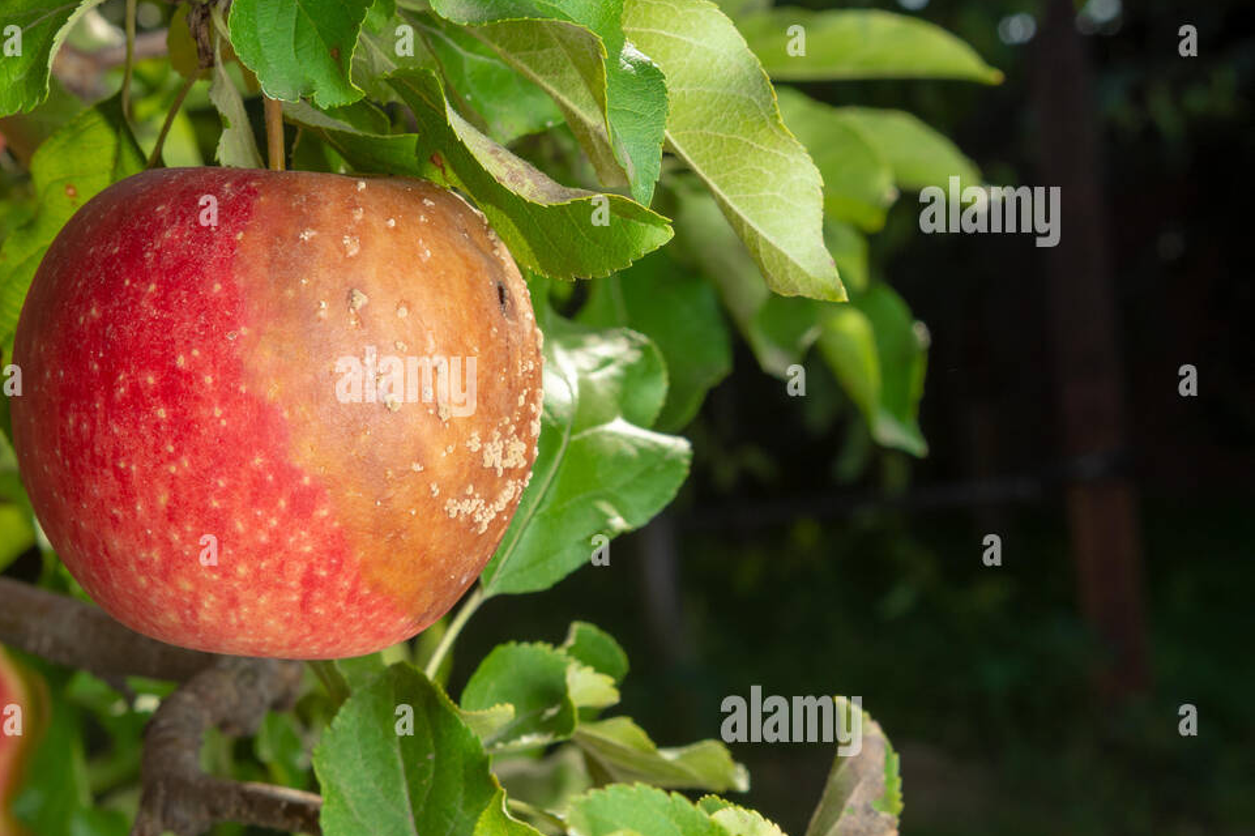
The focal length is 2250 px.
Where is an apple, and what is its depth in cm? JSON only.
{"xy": [276, 404], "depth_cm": 30.2}
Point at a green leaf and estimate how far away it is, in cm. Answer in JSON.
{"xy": [25, 246], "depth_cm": 35.6}
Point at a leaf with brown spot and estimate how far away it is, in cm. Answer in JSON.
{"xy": [857, 828], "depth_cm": 35.6}
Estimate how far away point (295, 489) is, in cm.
30.6
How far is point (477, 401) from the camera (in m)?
0.312
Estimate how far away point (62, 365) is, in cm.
31.1
